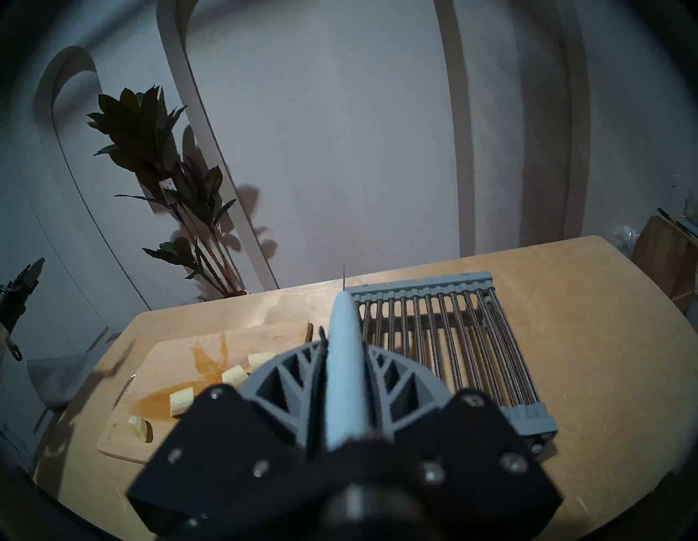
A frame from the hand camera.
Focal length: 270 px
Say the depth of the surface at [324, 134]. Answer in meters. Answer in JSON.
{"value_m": 1.45}

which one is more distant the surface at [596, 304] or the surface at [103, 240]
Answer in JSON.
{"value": "surface at [103, 240]"}

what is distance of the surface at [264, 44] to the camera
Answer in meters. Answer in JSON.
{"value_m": 1.21}

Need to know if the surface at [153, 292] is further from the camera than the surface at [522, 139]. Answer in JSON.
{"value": true}

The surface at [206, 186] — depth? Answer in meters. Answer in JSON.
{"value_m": 1.39}

